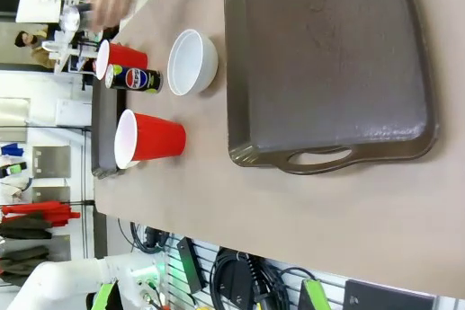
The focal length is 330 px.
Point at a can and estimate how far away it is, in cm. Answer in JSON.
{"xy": [120, 77], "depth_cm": 62.5}
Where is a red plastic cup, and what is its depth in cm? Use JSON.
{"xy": [144, 137], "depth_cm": 54.3}
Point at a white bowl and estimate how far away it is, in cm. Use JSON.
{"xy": [190, 42], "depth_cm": 52.1}
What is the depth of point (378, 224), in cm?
29.4
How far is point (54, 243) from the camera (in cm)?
385.0
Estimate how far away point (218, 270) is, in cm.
73.9
